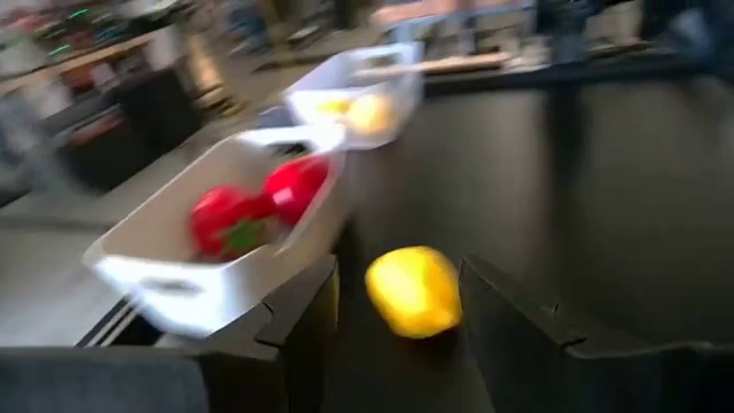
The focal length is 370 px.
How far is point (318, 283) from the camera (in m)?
0.08
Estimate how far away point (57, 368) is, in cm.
3.5
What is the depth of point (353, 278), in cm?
29.9
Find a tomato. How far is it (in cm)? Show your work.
Pixel: (231, 212)
Edge pixels: (191, 213), (263, 233)
Size in the image = sqrt((263 - 191)**2 + (233 - 213)**2) = 75 px
Physical size ~ 6.2 cm
Distance from the camera = focal length * physical size / size in the image = 370 * 6.2 / 75 = 30.6 cm
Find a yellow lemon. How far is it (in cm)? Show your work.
Pixel: (411, 274)
Edge pixels: (401, 249), (430, 335)
Size in the image = sqrt((430 - 401)**2 + (335 - 249)**2) = 91 px
Physical size ~ 5.6 cm
Distance from the camera = focal length * physical size / size in the image = 370 * 5.6 / 91 = 22.8 cm
